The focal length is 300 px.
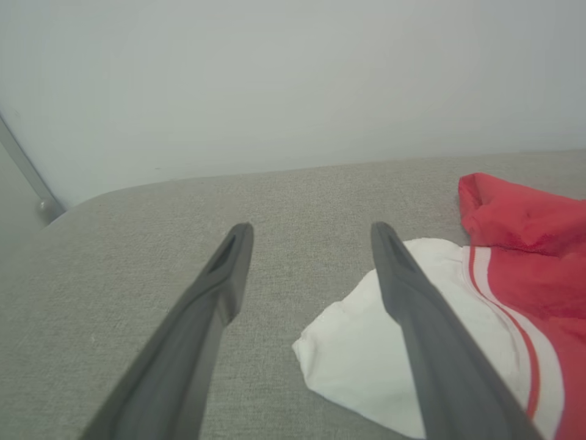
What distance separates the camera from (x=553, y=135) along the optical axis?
531 millimetres

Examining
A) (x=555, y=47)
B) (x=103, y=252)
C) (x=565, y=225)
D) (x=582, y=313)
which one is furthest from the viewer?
(x=555, y=47)

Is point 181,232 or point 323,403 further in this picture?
point 181,232

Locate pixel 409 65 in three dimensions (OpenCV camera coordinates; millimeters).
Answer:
(203, -271, 490)

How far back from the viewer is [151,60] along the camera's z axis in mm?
539

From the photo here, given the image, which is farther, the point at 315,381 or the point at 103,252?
the point at 103,252

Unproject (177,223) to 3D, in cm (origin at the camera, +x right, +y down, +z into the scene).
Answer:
(-12.4, 0.4, 33.8)

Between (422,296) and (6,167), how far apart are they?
0.872 metres

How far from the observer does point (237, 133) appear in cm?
60.2

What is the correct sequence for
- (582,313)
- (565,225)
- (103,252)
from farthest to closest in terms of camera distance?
(103,252) → (565,225) → (582,313)

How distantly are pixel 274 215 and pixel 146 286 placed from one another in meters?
0.133

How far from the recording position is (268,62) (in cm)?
51.6

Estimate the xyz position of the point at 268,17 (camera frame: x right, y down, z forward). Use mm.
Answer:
(-41, -332, 476)

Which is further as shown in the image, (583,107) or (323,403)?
(583,107)

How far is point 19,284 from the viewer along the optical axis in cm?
30.0

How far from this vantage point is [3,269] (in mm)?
331

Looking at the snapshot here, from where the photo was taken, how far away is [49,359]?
0.222 metres

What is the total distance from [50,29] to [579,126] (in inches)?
39.63

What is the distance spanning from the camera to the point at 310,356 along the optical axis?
0.604ft

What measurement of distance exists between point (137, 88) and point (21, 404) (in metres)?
0.537

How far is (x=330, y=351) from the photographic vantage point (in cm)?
18.4

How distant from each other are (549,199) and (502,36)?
0.416 metres

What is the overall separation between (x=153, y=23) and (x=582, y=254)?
64.4 centimetres
